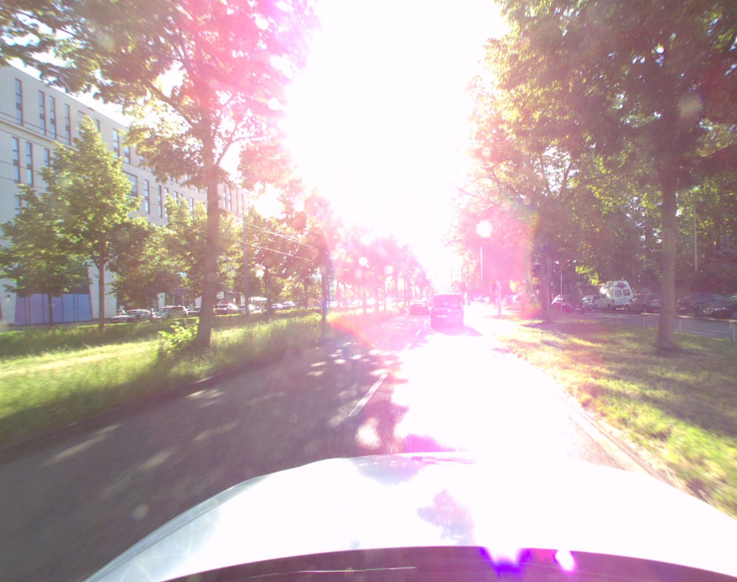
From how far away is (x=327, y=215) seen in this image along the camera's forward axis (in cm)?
2029

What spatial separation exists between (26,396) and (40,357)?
8.48 meters

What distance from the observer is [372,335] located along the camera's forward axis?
17.7m

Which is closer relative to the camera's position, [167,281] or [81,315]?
[167,281]

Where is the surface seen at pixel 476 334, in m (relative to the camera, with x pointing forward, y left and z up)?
(16.95, -4.66, -1.83)

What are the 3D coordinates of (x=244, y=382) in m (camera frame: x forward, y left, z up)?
(8.30, 2.24, -1.72)

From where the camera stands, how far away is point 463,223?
31265 millimetres

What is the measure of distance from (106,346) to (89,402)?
1215 centimetres

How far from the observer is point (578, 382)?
6.15 m

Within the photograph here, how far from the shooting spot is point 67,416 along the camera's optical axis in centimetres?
568

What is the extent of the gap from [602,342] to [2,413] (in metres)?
12.4

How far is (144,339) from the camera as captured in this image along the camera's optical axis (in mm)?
19535

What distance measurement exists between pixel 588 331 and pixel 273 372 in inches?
414

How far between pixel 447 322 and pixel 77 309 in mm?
49258

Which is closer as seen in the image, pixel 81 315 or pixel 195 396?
pixel 195 396

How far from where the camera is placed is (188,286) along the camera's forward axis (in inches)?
2154

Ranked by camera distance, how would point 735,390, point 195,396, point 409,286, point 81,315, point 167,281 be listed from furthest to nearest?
point 409,286 > point 81,315 > point 167,281 > point 195,396 > point 735,390

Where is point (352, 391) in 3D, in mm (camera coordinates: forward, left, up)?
(6984, 199, -1651)

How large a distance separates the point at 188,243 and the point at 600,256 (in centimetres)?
3455

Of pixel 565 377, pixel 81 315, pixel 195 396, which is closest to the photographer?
pixel 565 377

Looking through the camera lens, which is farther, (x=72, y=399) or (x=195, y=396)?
(x=195, y=396)

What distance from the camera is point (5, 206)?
46.4m

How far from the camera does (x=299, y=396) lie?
688 centimetres
